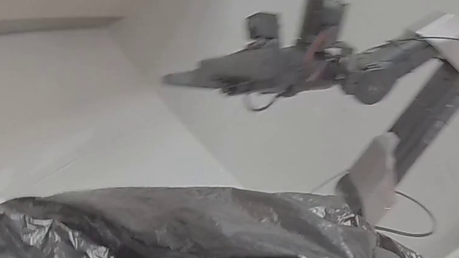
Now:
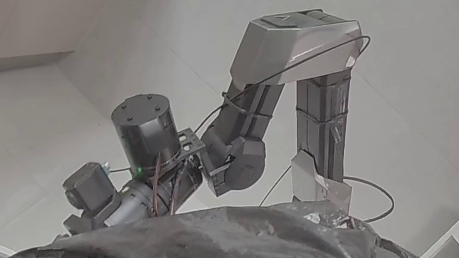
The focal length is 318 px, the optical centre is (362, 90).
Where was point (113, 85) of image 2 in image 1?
[161, 54]
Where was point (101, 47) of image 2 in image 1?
[153, 15]
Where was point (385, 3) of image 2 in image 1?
[441, 1]
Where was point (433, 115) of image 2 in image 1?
out of view
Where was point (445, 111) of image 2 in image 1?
out of view
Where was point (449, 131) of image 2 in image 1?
out of view
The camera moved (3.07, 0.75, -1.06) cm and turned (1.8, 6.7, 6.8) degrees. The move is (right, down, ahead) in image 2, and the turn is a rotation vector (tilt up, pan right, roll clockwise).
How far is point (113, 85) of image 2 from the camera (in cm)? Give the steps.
In image 1: (161, 54)
Lens distortion: too large to triangulate
Depth ≈ 100.5 cm
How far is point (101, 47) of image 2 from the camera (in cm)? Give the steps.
In image 1: (153, 15)
Lens distortion: too large to triangulate
Depth ≈ 97.3 cm
